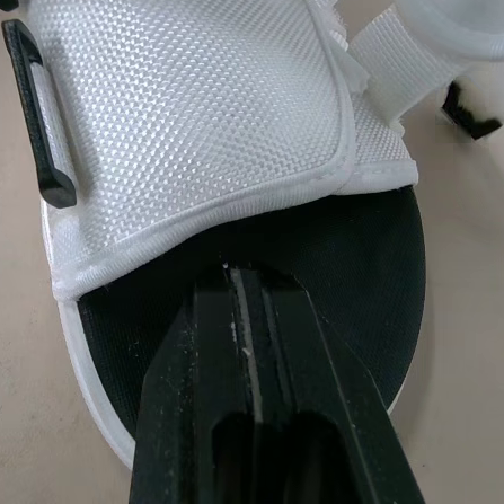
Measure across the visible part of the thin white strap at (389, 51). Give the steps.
Real size ≈ 2.3 cm
Edges: (366, 27), (428, 93)
Size in the image = √((428 - 366)² + (93 - 27)²) = 91 px
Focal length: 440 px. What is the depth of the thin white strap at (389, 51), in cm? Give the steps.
Distance = focal length · real size / size in the image = 440 · 2.3 / 91 = 11.1 cm
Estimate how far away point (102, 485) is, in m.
0.092
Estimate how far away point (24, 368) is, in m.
0.101
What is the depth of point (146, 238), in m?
0.083
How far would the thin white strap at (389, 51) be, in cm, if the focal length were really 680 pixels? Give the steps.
Distance = focal length · real size / size in the image = 680 · 2.3 / 91 = 17.2 cm
